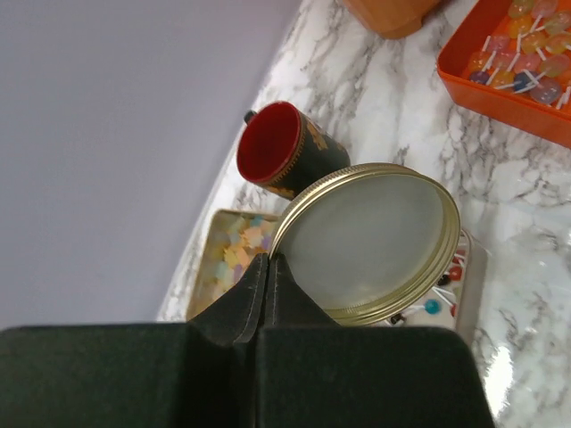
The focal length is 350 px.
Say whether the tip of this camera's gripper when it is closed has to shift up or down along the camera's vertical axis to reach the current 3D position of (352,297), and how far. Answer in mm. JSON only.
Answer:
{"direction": "down", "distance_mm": 20}

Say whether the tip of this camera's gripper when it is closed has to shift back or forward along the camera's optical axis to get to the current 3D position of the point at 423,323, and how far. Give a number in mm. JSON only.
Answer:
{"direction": "forward", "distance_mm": 201}

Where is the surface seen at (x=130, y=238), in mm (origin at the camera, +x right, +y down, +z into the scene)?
(-267, 34, 592)

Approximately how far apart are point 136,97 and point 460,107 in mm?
445

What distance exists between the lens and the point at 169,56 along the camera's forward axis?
1.747 ft

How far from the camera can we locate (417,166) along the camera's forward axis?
0.404 m

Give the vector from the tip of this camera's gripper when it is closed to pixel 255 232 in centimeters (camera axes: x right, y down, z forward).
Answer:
(-4.2, 0.2, 38.2)

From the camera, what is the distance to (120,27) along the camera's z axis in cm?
47.6

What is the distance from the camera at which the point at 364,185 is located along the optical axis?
133mm

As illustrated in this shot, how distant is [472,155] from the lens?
0.367 m

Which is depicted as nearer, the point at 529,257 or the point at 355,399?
the point at 355,399

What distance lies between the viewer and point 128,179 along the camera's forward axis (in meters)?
0.556

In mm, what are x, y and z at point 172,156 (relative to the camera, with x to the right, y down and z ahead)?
(-195, -105, 591)

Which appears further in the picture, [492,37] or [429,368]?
[492,37]

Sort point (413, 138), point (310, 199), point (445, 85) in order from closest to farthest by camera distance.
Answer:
point (310, 199)
point (445, 85)
point (413, 138)

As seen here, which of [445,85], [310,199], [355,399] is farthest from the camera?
[445,85]

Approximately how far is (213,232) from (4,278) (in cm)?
29.6

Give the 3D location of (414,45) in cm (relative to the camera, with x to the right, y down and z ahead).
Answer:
(16.5, -22.6, 45.2)

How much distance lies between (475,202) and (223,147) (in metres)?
0.447

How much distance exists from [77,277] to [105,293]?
5.9 centimetres

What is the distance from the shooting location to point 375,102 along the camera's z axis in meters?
0.468

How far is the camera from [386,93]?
46.0 cm

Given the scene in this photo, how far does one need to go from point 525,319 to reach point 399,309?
207mm

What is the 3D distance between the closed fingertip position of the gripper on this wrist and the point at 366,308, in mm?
57

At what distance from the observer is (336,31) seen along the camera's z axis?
55.5 cm

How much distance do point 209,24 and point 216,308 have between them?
0.584 meters

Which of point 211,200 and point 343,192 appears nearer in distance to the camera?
point 343,192
